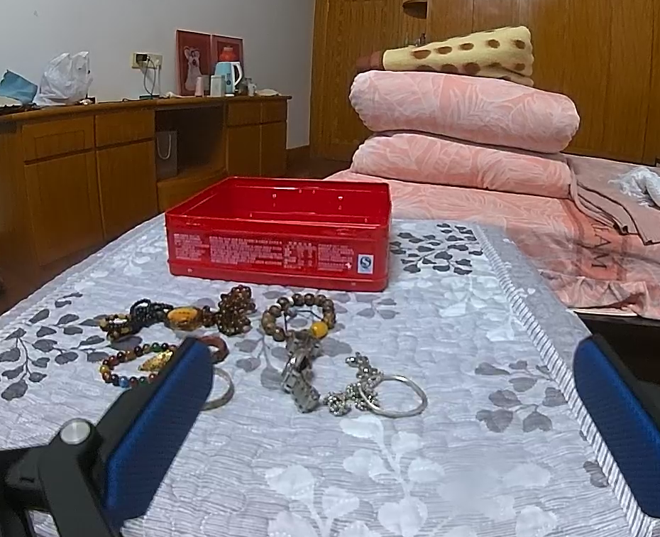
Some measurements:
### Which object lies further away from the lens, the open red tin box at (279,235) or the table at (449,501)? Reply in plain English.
The open red tin box.

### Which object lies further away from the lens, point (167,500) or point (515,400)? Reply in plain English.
Point (515,400).

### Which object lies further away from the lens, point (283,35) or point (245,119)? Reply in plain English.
Point (283,35).

